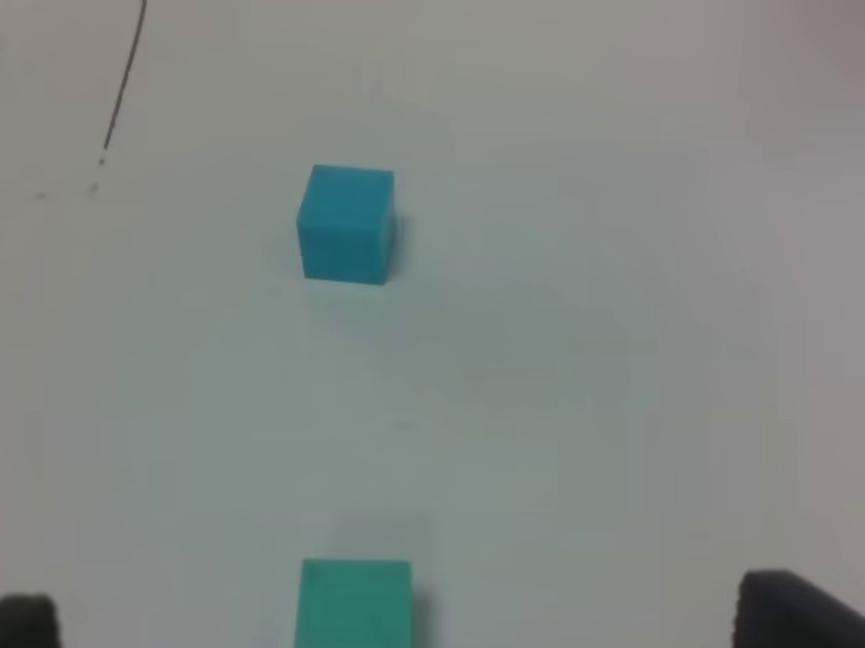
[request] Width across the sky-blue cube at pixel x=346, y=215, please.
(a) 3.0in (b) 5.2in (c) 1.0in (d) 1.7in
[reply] (d) 1.7in
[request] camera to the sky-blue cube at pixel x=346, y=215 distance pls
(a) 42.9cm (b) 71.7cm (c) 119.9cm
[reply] (a) 42.9cm
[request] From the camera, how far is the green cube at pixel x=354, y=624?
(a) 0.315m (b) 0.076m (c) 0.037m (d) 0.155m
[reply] (a) 0.315m
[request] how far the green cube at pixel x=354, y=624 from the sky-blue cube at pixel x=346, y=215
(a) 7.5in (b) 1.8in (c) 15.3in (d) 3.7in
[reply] (a) 7.5in
